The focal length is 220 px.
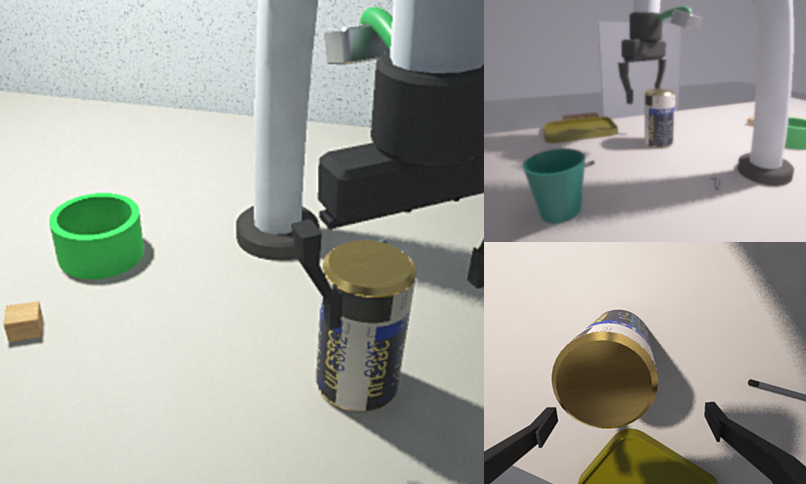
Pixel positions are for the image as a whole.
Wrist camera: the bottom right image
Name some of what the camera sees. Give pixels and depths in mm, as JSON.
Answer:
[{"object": "can", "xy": [607, 372], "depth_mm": 132}, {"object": "pen", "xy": [784, 392], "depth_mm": 272}, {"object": "tray", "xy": [645, 478], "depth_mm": 317}]

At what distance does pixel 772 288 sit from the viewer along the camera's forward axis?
23.7 cm

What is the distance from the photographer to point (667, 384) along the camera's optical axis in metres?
0.27

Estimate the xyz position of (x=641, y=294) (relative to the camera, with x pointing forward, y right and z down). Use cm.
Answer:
(23.4, -0.4, -7.3)

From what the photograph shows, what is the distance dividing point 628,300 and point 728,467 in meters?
0.27

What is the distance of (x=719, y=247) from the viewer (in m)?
0.22

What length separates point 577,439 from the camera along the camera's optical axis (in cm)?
29.4

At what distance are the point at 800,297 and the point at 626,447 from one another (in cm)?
27.3

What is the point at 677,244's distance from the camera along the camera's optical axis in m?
0.22

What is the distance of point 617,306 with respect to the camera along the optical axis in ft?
0.78

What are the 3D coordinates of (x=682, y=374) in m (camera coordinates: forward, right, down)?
(0.268, 0.046, 0.014)

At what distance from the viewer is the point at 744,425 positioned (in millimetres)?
296

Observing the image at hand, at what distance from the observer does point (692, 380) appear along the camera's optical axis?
10.66 inches
